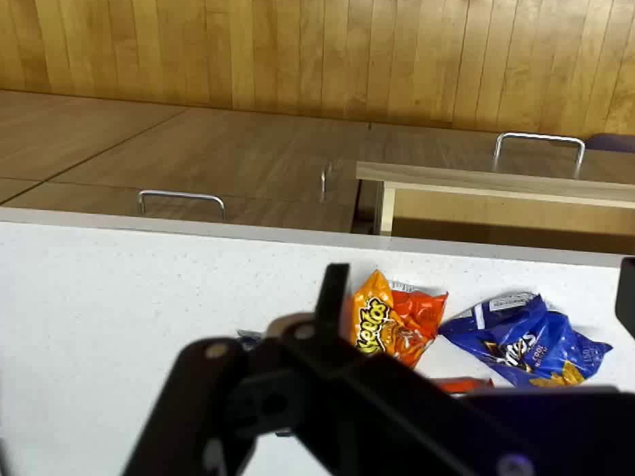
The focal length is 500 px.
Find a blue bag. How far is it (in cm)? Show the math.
Pixel: (521, 338)
Edge pixels: (476, 305), (583, 379)
Apparent size = sqrt((583 - 476)**2 + (379 - 305)**2) = 130 px
Physical size ~ 12.8 cm
Distance from the camera = focal length * physical size / apparent size = 500 * 12.8 / 130 = 49.2 cm
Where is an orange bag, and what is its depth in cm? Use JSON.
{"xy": [397, 314], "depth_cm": 49.3}
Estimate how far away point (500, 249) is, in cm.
54.6
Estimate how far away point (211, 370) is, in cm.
10.0
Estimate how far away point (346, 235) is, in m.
0.545
